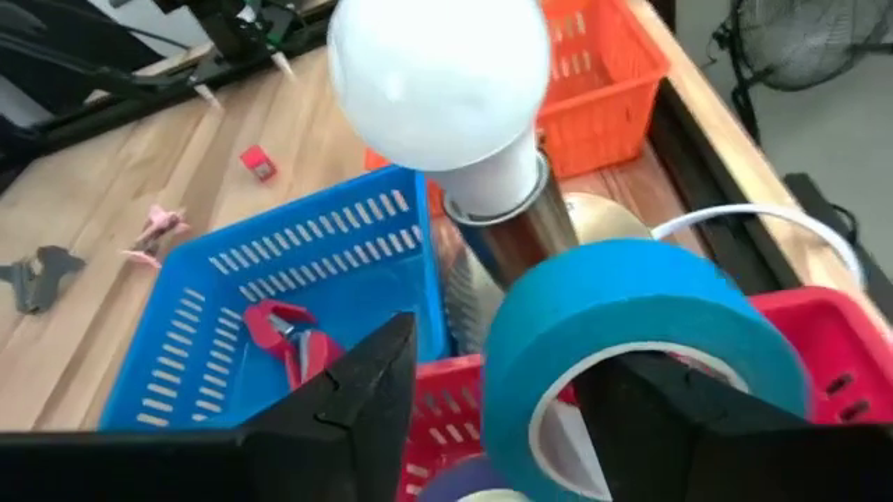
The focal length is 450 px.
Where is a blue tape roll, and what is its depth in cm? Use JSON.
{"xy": [635, 314], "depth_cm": 7.3}
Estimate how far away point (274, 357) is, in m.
0.25
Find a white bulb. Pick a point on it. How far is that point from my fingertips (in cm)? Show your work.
Where the fingertips would meet: at (499, 328), depth: about 10.9 cm
White bulb: at (440, 63), depth: about 10.3 cm
Forward = object depth - fingertip depth = 10.3 - 10.9 = -0.6 cm
Right of the fingertips: about -1.4 cm
Down from the fingertips: about -6.1 cm
Total distance = sqrt(forward^2 + right^2 + down^2) = sqrt((-0.6)^2 + (-1.4)^2 + (-6.1)^2) = 6.3 cm
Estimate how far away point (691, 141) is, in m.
0.22
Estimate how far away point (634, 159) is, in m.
0.25
